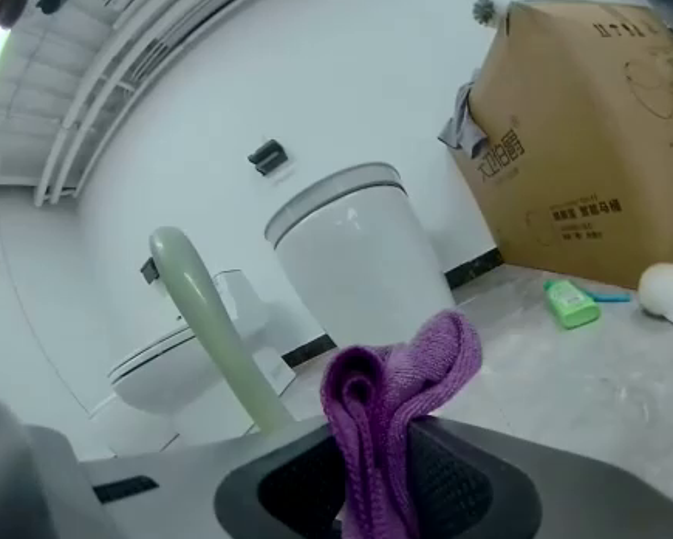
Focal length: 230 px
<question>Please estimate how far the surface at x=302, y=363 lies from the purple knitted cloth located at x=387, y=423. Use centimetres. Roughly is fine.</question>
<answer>My estimate is 133 cm.</answer>
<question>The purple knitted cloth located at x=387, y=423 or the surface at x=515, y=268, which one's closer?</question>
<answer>It's the purple knitted cloth located at x=387, y=423.</answer>
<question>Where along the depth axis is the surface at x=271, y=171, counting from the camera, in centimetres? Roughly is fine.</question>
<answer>Close to 125 cm.</answer>
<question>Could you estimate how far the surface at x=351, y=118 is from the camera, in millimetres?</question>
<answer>That's 1110 mm.</answer>
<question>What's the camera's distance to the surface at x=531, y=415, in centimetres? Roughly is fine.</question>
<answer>Estimated at 21 cm.</answer>
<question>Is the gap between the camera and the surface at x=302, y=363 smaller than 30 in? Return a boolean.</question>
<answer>False</answer>
